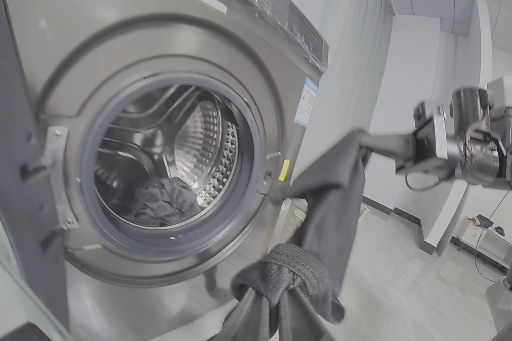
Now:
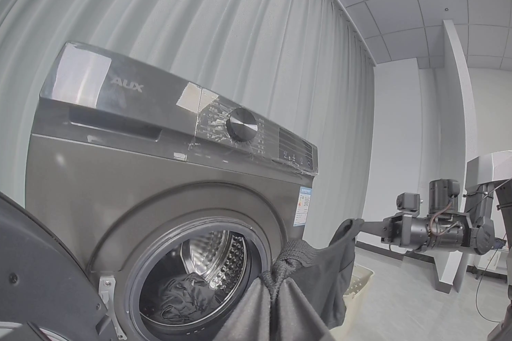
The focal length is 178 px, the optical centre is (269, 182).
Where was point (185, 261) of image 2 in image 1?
[169, 166]
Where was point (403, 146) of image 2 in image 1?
[411, 101]
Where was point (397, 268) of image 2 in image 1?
[383, 221]
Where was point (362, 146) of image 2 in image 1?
[369, 91]
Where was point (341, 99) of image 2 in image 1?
[354, 35]
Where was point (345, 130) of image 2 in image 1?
[354, 68]
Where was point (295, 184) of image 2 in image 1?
[301, 71]
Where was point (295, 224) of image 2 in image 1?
[296, 121]
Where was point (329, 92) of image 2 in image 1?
[342, 24]
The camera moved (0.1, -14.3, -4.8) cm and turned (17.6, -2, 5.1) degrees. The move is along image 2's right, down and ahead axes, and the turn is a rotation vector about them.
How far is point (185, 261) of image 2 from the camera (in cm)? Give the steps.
In image 1: (169, 166)
Lens distortion: too large to triangulate
Depth ≈ 54.9 cm
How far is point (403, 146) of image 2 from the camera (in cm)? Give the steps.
In image 1: (411, 101)
Lens distortion: too large to triangulate
Depth ≈ 203.6 cm
